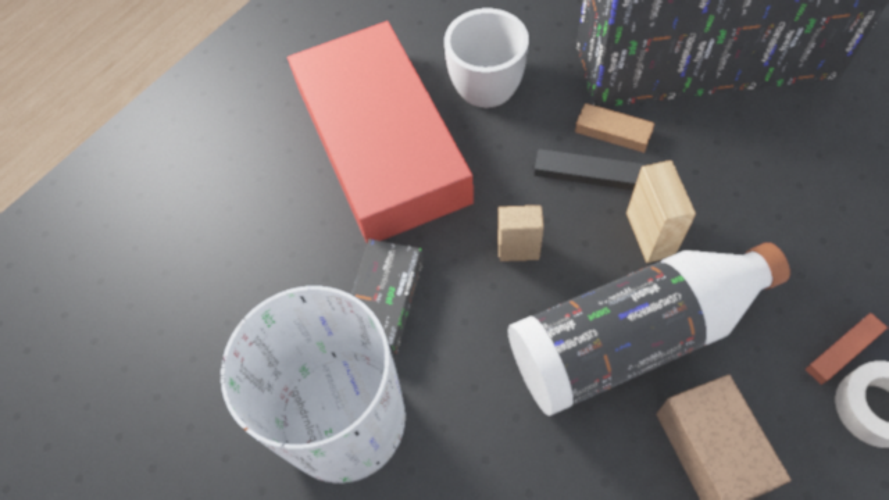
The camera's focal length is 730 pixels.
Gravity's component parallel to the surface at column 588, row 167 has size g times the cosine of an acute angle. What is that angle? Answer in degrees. Approximately 90 degrees.
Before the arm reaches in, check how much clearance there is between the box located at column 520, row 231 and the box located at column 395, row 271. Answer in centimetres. Approximately 5.9 cm.
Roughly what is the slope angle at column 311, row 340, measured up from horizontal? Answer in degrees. Approximately 88 degrees.
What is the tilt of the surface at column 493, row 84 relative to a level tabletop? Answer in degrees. Approximately 87 degrees.
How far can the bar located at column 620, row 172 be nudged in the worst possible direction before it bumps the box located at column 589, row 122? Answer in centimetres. Approximately 1.9 cm.
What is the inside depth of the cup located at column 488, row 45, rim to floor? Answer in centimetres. Approximately 5.2 cm.
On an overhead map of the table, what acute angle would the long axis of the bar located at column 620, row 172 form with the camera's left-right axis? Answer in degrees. Approximately 12 degrees.
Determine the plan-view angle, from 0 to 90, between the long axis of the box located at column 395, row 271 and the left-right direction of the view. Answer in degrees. Approximately 76 degrees.
